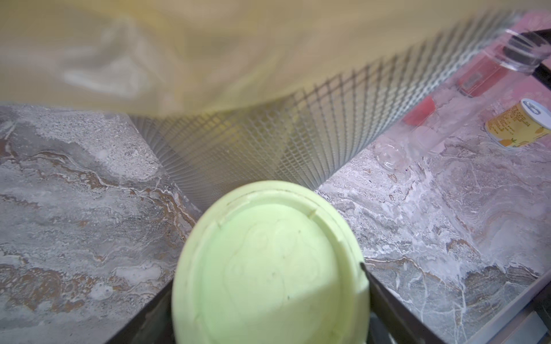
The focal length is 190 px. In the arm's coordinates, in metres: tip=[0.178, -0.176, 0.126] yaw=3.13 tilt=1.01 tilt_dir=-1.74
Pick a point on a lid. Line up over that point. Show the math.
Lid: at (268, 261)
Spot straight below the gripper: (273, 278)
Gap right in the image ~ -0.008 m
Gap up in the image ~ 0.005 m
Image right, in the arm's axes = (cos(yaw), sin(yaw)) = (cos(3.13), sin(3.13)) = (-1.000, 0.012)
Image up, in the arm's axes = (-sin(yaw), cos(yaw)) = (-0.012, -1.000)
Move = gap right * image right + gap up * image up = -0.008 * (-1.000, 0.012) + 0.005 * (-0.012, -1.000) = (0.008, -0.005) m
Target = tip + move = (0.178, -0.176) + (0.008, -0.005) = (0.186, -0.181) m
Distance to move = sqrt(0.008**2 + (-0.005)**2) = 0.009 m
Lined up to begin with (within 0.02 m)? 0.009 < 0.02, so yes
